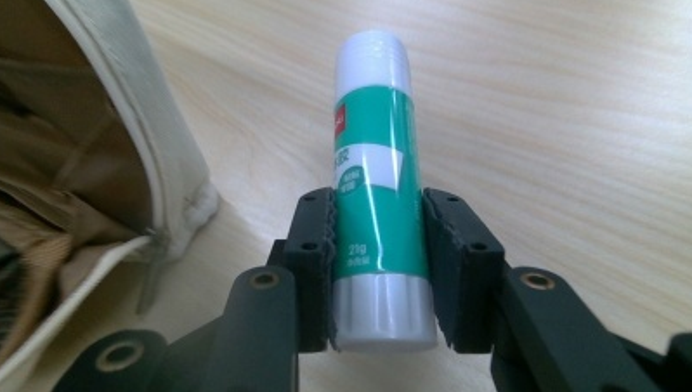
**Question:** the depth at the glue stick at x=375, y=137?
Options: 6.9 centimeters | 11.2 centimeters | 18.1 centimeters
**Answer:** 11.2 centimeters

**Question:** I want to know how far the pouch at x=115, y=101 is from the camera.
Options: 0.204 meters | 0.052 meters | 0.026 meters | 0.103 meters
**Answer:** 0.103 meters

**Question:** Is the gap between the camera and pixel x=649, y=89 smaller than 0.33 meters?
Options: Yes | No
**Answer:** Yes

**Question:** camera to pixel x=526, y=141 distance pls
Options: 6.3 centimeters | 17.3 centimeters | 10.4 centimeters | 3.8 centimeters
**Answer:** 17.3 centimeters

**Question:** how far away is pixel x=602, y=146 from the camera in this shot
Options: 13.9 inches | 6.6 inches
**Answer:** 6.6 inches

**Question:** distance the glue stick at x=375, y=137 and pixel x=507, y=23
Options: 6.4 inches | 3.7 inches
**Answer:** 6.4 inches

